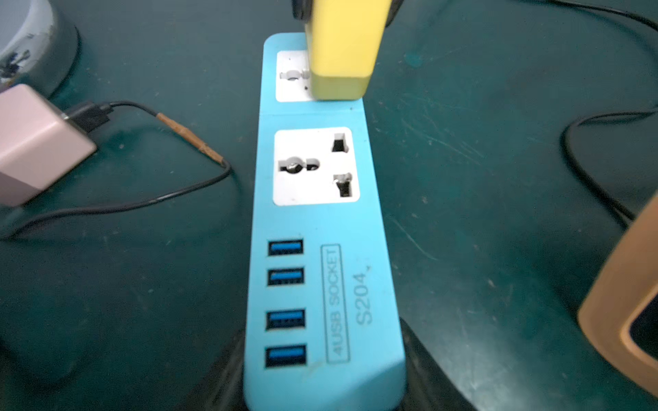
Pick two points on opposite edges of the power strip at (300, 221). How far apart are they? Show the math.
Real size ≈ 4.5 cm
Opposite edges: (253, 221), (382, 221)
Size in the image = 382 − 253 = 129 px
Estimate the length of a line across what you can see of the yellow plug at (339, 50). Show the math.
Real size ≈ 2.5 cm
Opposite edges: (308, 50), (378, 50)
Size in the image = 378 − 308 = 70 px
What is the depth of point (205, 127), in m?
0.13
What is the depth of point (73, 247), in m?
0.10
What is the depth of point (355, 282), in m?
0.07
